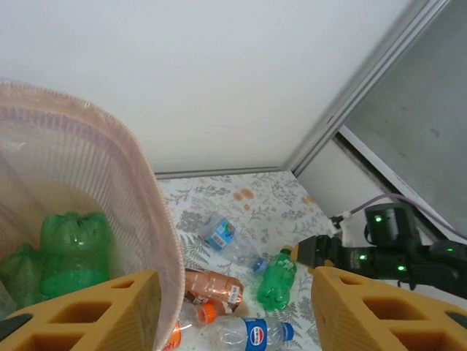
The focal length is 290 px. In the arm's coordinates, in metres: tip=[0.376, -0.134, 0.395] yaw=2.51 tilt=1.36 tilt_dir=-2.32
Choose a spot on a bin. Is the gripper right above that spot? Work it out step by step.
Bin: pixel (157, 220)
Spot straight below the gripper: below the picture
Gap right in the picture ≈ -0.017 m
Gap up in the picture ≈ 0.103 m
Picture right, in the arm's axes = (cos(yaw), sin(yaw)) = (cos(2.51), sin(2.51)) = (-0.807, 0.590)
Picture up, in the arm's axes = (-sin(yaw), cos(yaw)) = (-0.590, -0.807)
Move = gap right × picture right + gap up × picture up = -0.017 × (-0.807, 0.590) + 0.103 × (-0.590, -0.807) = (-0.047, -0.093) m
New position = tip + move = (0.376, -0.134) + (-0.047, -0.093) = (0.329, -0.227) m
Distance to move = √((-0.047)² + (-0.093)²) = 0.104 m
Lined up (within 0.02 m)? 0.104 ≥ 0.02, so no
